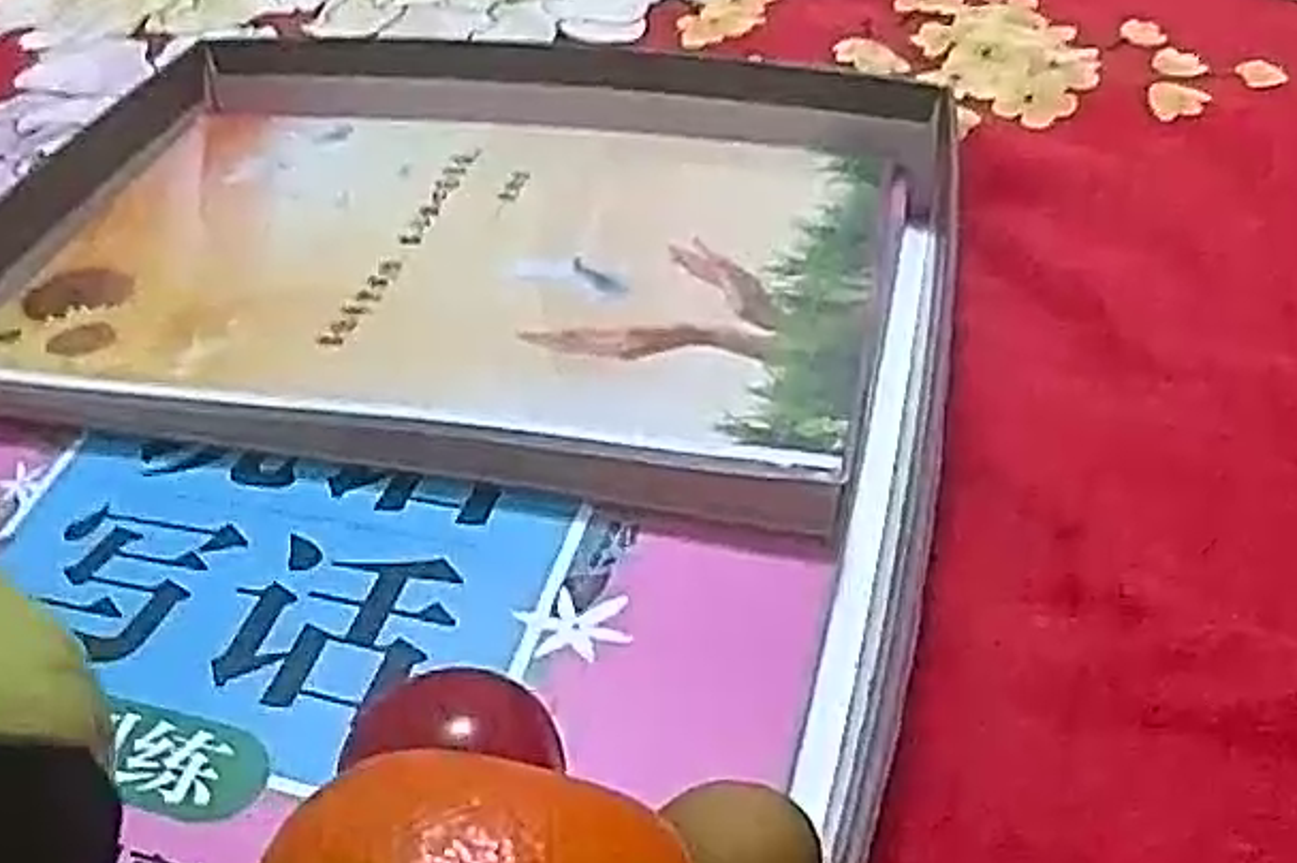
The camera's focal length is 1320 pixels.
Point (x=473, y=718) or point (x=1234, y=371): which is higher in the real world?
point (x=473, y=718)
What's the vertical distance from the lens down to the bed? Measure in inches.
6.6 inches
